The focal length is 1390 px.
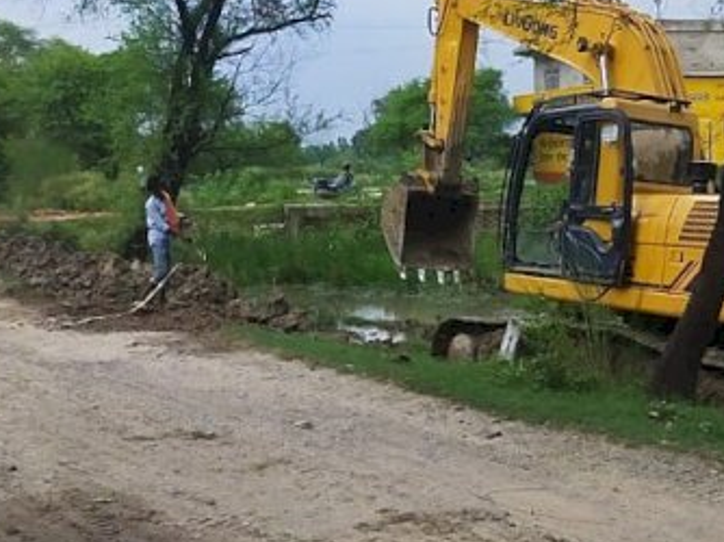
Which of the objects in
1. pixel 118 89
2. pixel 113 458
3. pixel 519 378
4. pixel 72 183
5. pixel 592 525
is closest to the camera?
pixel 592 525

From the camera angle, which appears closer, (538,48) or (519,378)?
(519,378)

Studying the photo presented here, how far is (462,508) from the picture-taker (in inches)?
290

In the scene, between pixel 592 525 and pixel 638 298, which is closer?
pixel 592 525

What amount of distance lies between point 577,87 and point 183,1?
34.0 feet

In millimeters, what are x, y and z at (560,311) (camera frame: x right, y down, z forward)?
(1813, 365, 12705)

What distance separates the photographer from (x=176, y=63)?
22.5m

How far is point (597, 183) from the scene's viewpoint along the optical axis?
1224 centimetres

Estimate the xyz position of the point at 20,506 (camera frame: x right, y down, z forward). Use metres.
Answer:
(-1.86, 1.28, 7.59)

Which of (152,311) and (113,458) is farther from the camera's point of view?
(152,311)

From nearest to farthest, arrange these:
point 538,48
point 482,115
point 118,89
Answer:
point 538,48, point 118,89, point 482,115

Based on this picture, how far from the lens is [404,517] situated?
23.6 feet

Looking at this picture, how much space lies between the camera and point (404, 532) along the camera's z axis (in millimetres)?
6906

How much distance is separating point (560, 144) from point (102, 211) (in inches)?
803

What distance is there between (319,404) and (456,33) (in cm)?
611

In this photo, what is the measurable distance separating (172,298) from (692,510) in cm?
1037

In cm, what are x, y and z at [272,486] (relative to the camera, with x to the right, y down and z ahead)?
(-51, 123, 794)

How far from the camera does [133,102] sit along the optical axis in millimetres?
23079

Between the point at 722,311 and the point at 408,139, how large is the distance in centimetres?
5694

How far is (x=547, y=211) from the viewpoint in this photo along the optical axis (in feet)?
43.9

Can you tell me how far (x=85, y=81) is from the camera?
4219cm

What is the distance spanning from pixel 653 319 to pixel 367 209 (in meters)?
16.7

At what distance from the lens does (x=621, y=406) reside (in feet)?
33.0
